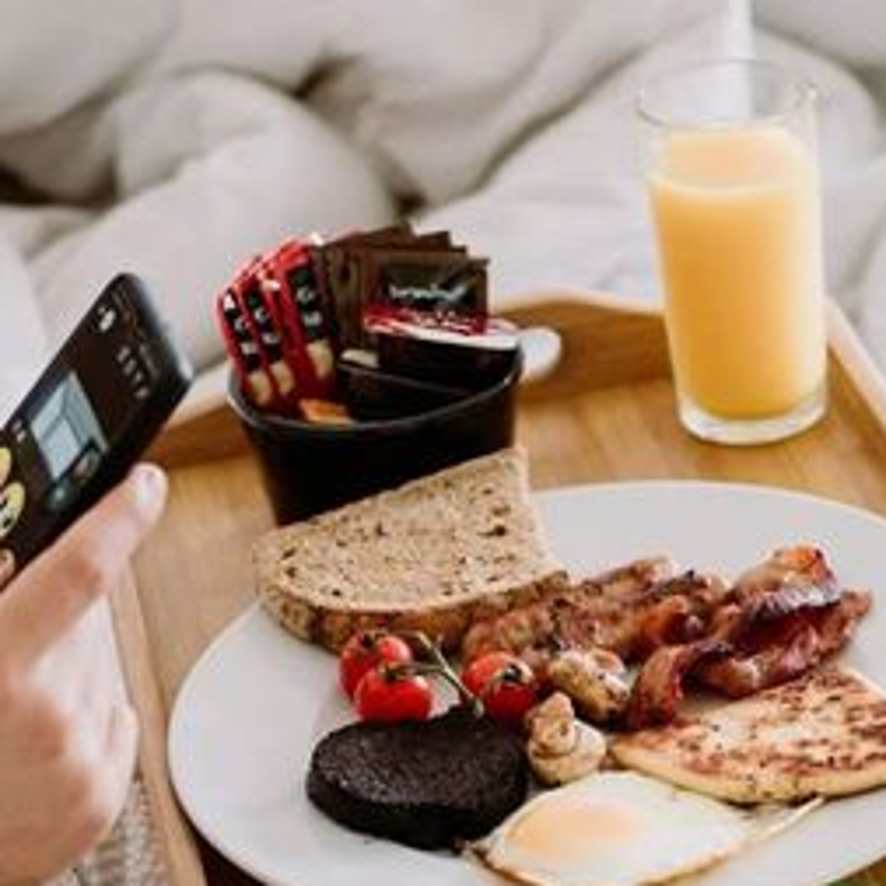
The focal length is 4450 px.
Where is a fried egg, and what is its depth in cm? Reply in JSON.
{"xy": [621, 835], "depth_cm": 137.6}
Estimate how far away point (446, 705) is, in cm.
148.4
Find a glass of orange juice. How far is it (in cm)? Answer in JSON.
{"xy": [740, 246], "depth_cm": 163.6}
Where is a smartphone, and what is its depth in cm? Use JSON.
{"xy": [64, 439], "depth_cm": 137.6}
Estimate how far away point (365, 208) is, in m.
2.05
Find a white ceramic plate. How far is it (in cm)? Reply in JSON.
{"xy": [604, 530], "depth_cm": 156.6}
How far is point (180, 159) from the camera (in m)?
2.07
